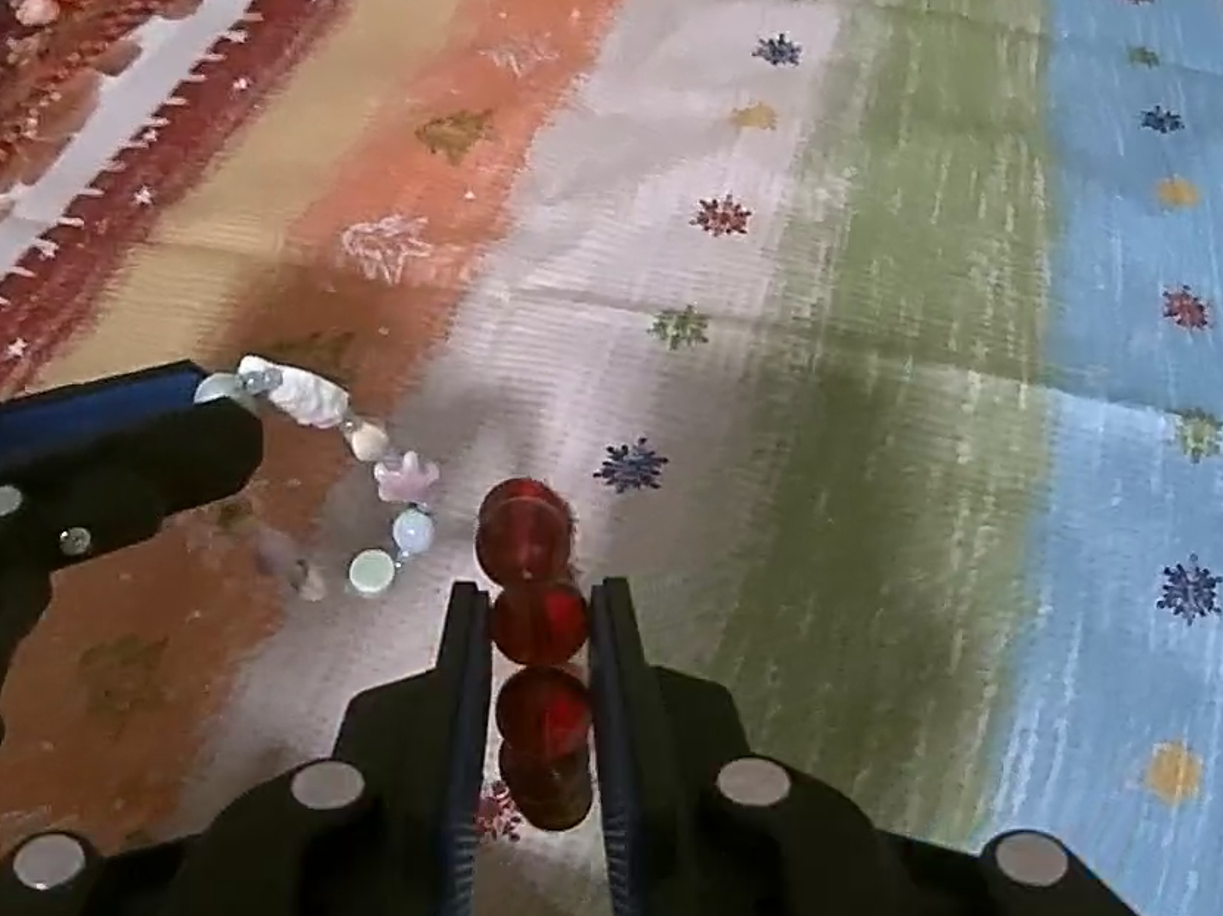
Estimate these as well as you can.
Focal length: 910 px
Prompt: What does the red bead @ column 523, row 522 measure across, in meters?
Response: Approximately 0.013 m

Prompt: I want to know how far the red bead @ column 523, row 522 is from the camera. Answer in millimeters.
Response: Approximately 125 mm

